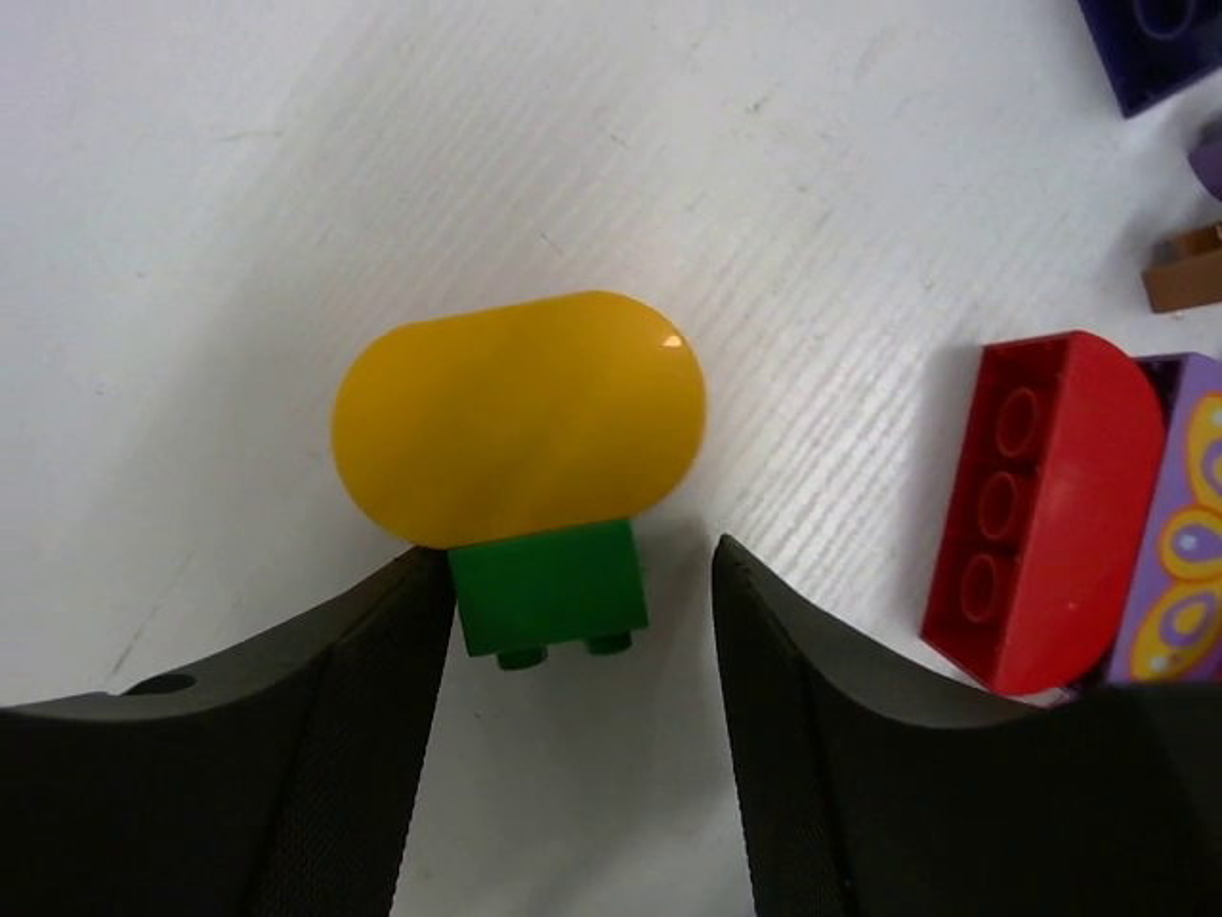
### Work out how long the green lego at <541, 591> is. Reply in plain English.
Taking its longest dimension, the green lego at <541, 591> measures about 3.1 cm.

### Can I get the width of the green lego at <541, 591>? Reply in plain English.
The real-world width of the green lego at <541, 591> is close to 1.9 cm.

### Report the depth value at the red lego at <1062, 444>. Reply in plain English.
The red lego at <1062, 444> appears at a camera distance of 12.4 cm.

